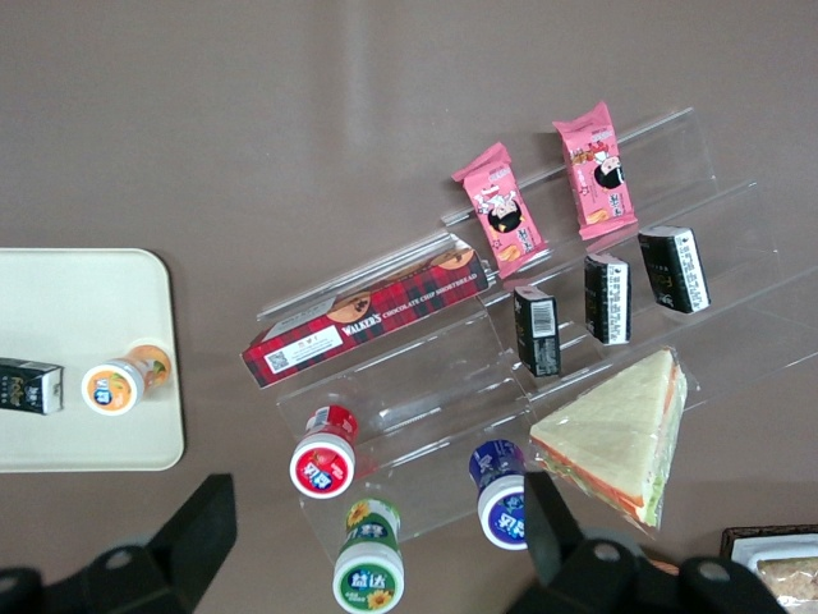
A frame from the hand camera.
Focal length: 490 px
Q1. An arrow in the image starts at the blue-capped bottle at pixel <501, 491> and ends at the green-capped bottle at pixel <368, 563>. Ignoring vertical movement, which way does it point, left or right?
A1. Left

Q2. From the camera's view, to catch the green-capped bottle at pixel <368, 563> before it topples sideways into the blue-capped bottle at pixel <501, 491>, put the support on its right or left side?
A2. Right

Q3. From the wrist camera's view, if the gripper slides right, is it moving away from or toward the sandwich at pixel <620, 436>?
A3. Toward

Q4. If this photo were flipped upside down, would the sandwich at pixel <620, 436> appear below the green-capped bottle at pixel <368, 563>?
A4. Yes

